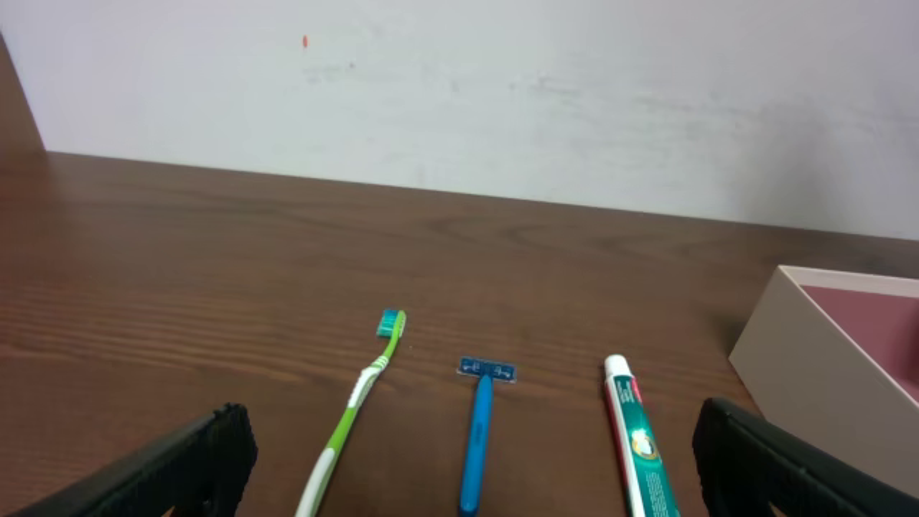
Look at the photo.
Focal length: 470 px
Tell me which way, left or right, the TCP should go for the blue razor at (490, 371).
right
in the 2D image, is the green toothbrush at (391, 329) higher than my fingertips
yes
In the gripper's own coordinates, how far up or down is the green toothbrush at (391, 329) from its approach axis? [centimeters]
down by 13.4
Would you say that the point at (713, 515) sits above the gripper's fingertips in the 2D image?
no
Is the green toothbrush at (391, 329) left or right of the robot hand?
left
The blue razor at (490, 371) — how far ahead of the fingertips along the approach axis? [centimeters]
19.3
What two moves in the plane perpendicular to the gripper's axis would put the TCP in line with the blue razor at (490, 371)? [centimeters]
right by 1.9, then down by 14.5
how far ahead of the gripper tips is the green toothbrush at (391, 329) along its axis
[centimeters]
22.8
